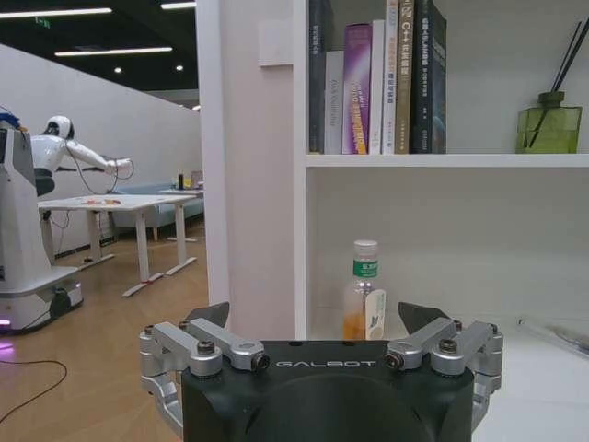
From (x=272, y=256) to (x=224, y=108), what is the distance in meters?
0.351

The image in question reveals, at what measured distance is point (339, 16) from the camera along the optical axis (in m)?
0.718

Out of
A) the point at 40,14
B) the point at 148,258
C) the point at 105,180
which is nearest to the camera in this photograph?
the point at 148,258

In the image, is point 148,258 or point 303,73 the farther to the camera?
point 148,258

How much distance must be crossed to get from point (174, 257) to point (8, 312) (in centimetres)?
197.4

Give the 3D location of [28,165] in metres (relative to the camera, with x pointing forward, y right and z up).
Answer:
(2.347, -1.756, 0.396)

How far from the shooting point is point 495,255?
2.527 feet

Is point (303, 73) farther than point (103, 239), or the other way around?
point (103, 239)

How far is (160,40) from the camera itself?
623.2cm

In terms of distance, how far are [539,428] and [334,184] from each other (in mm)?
533

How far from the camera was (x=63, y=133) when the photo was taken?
2796mm

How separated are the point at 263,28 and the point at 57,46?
681.3 centimetres

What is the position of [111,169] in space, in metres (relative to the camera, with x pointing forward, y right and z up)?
(2.774, -1.428, 0.431)

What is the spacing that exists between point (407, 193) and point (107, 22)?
7.289 metres

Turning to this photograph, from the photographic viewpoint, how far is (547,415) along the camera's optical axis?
463 mm

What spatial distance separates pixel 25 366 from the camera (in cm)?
198.5

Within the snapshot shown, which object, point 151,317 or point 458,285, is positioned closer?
point 458,285

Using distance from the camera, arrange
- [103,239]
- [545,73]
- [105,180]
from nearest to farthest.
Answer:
1. [545,73]
2. [105,180]
3. [103,239]

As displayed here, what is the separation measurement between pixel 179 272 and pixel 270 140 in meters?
3.162

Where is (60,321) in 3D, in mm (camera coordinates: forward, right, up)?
(2533, -1673, -679)

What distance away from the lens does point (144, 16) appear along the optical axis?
19.229 ft

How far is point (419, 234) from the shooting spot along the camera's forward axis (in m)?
0.785

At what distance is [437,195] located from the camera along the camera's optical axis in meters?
0.766
